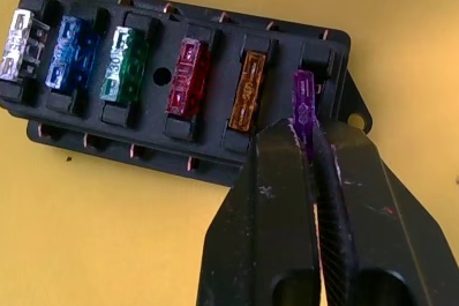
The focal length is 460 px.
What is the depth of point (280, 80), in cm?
11.7
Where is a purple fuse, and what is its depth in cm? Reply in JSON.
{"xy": [305, 112], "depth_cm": 10.5}
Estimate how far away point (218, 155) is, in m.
0.116
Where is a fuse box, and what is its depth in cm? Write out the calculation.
Position in the image: (164, 86)
Endpoints: (172, 172), (200, 7)
Size in the image = sqrt((200 - 172)**2 + (172 - 7)**2) = 167 px
Real size ~ 4.8 cm
Distance = focal length * real size / size in the image = 460 * 4.8 / 167 = 13.2 cm
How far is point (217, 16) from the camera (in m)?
0.129
